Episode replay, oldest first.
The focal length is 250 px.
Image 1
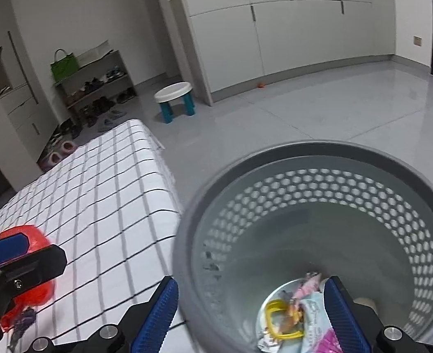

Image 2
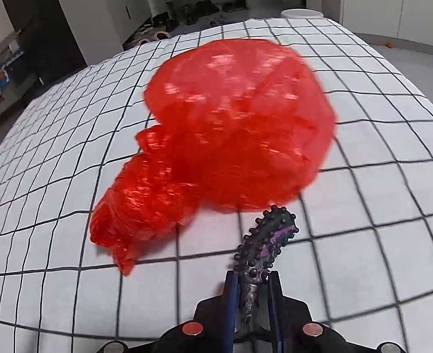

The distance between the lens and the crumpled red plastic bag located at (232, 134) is 0.11 metres.
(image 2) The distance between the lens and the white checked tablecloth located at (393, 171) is 0.14 metres.
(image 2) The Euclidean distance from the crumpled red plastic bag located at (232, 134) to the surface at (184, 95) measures 0.03 metres.
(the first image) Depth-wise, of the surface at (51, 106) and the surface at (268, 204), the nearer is the surface at (268, 204).
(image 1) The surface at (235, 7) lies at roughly 1.37 metres from the camera.
